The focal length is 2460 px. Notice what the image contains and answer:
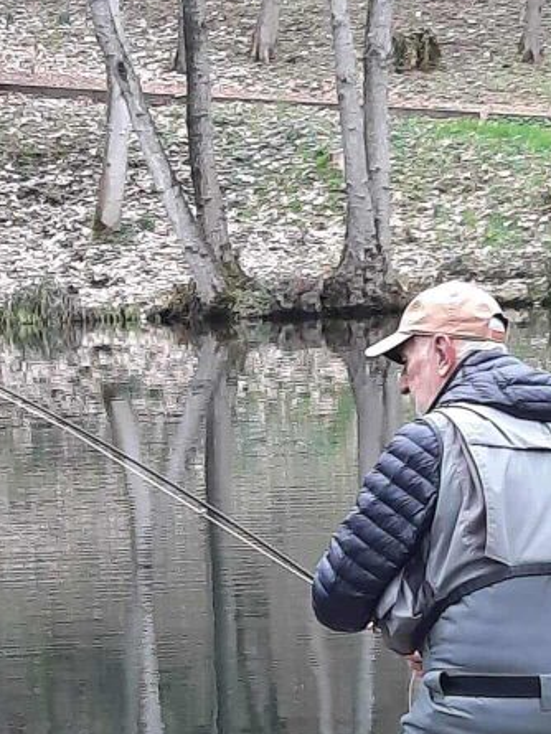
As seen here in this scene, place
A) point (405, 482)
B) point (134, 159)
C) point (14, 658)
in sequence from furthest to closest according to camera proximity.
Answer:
point (134, 159)
point (14, 658)
point (405, 482)

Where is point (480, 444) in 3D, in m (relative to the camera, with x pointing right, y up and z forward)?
(0.45, -0.17, 5.46)

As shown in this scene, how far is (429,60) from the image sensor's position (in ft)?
124

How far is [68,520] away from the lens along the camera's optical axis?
14.1 metres

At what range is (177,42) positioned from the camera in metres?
39.1

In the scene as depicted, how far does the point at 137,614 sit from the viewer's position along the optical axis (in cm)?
1110

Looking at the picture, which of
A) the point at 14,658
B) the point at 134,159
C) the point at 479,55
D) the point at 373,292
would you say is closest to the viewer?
the point at 14,658

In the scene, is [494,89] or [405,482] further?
[494,89]

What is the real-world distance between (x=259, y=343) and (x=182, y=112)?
1059 centimetres

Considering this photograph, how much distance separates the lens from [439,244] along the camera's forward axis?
1171 inches

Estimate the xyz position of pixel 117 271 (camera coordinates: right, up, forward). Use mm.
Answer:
(-1888, 1146, 29475)

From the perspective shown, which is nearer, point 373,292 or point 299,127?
point 373,292

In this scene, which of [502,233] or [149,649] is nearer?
[149,649]

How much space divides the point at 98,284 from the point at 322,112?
20.8 ft

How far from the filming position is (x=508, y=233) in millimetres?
29824

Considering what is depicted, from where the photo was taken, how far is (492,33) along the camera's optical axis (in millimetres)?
40605

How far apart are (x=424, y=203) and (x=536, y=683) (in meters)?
25.6

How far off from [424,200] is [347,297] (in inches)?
163

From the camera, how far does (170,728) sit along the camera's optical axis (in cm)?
895

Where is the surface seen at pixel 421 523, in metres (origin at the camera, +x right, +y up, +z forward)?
(0.33, -0.35, 5.50)

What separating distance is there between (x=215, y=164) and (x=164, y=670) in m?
18.4

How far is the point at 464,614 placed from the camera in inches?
215

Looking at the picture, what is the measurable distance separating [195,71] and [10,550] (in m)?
15.3
